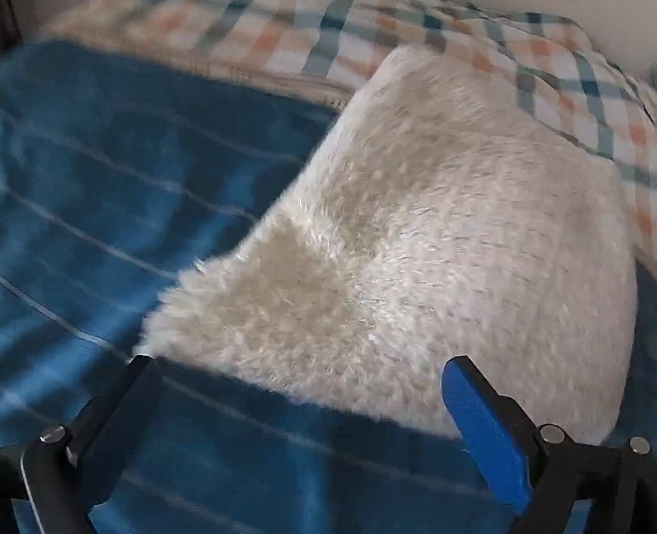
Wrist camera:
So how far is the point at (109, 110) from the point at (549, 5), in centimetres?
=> 84.6cm
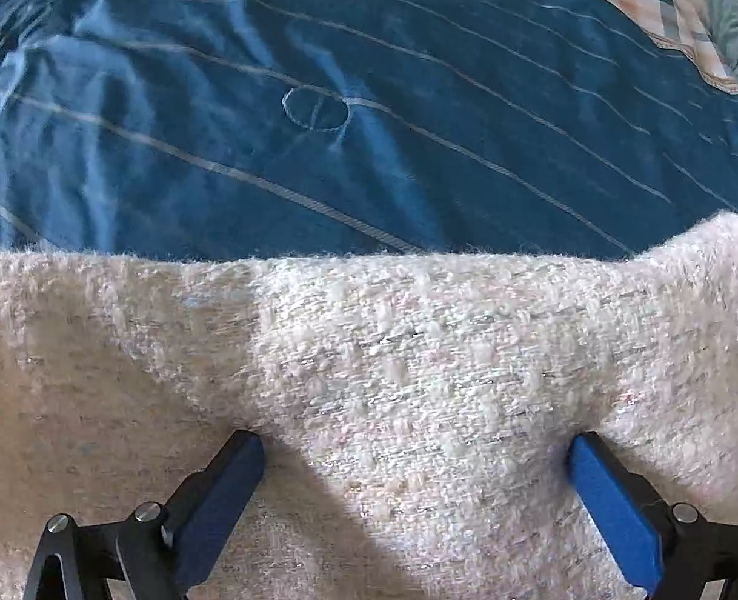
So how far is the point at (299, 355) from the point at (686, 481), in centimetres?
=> 14.3cm
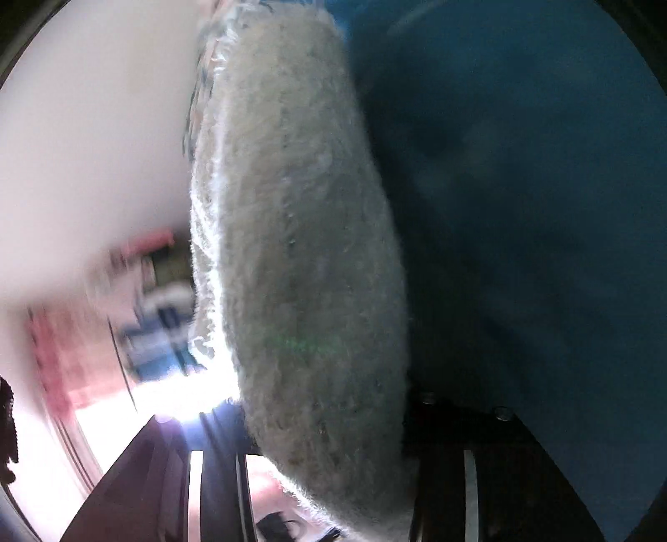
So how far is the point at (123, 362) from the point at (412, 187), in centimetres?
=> 213.3cm
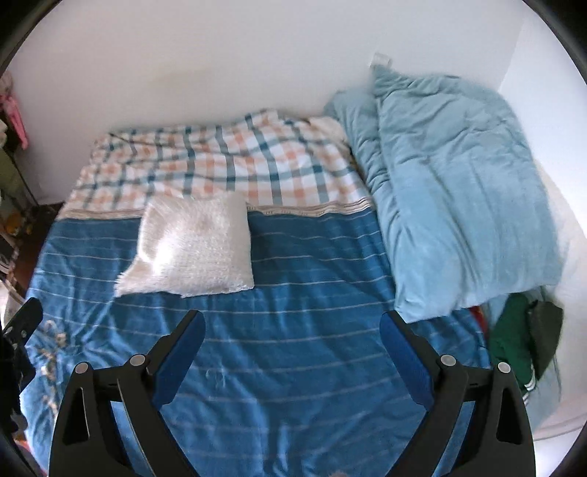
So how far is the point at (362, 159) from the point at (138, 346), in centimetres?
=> 87.8cm
